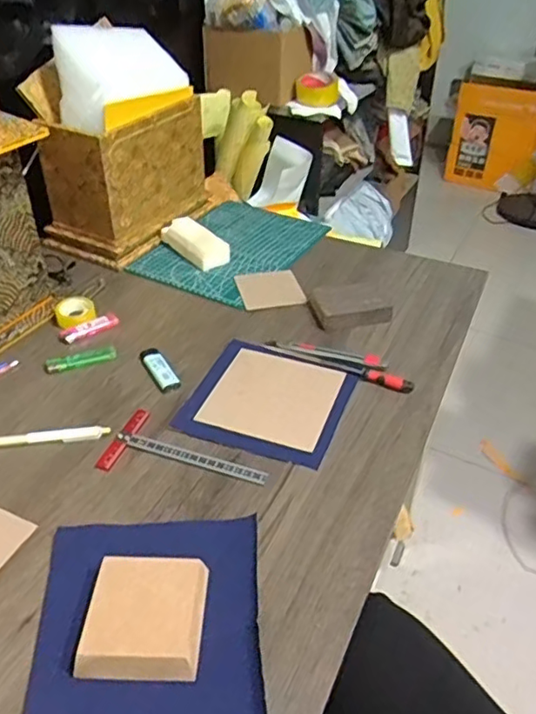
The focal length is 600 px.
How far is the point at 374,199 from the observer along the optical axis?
185.5 cm

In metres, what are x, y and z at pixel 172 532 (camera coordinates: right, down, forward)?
(-0.086, 0.159, 0.554)

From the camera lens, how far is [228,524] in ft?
1.847

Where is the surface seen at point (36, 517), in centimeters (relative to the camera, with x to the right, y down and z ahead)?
(-21.8, 15.2, 57.7)

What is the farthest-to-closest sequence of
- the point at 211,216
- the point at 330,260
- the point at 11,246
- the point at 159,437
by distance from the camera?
the point at 211,216
the point at 330,260
the point at 11,246
the point at 159,437

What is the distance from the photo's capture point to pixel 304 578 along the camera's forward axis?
20.65 inches

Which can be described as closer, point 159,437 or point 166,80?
point 159,437

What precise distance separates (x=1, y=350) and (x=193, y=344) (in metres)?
0.243

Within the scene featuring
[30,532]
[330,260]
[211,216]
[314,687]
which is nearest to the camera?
[314,687]

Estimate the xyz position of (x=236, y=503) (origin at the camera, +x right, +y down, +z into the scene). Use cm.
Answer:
(-3.1, 14.1, 58.8)

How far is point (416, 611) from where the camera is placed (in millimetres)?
1291

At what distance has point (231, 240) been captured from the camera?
1.010m

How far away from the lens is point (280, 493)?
598 mm

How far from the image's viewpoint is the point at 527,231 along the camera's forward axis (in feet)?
8.718

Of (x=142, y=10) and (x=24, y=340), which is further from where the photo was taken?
(x=142, y=10)

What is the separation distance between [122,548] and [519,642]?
3.386ft

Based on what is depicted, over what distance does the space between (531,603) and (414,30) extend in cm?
139.1

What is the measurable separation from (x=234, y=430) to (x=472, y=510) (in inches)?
43.36

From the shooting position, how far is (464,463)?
1578 millimetres

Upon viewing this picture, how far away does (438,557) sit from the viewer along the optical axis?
53.06 inches

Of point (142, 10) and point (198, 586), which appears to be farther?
point (142, 10)

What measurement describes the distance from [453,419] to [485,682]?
0.680m

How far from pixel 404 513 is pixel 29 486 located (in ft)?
2.293
